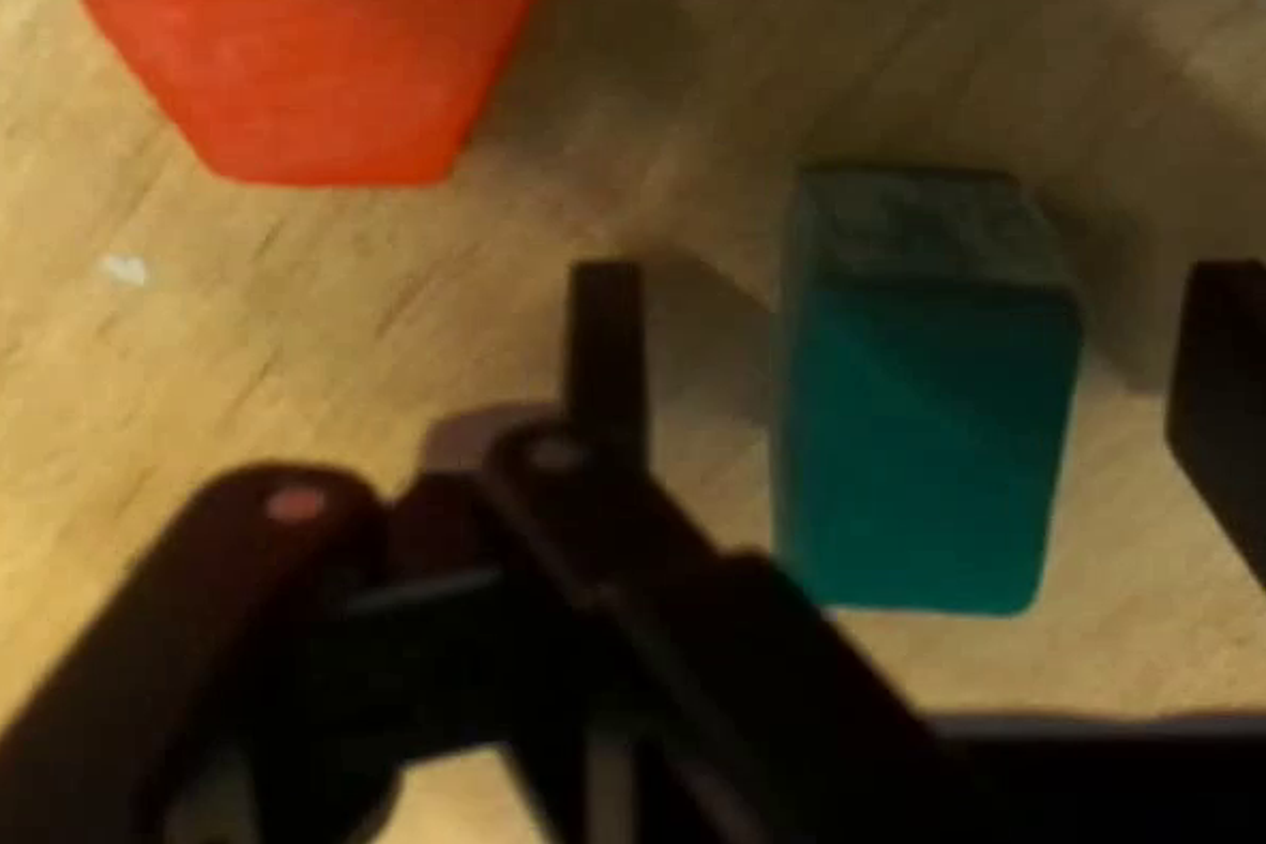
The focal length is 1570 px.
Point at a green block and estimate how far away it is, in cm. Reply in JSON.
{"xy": [932, 307], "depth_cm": 13.9}
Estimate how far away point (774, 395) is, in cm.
17.0
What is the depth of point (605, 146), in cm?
16.6
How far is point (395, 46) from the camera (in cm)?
13.1
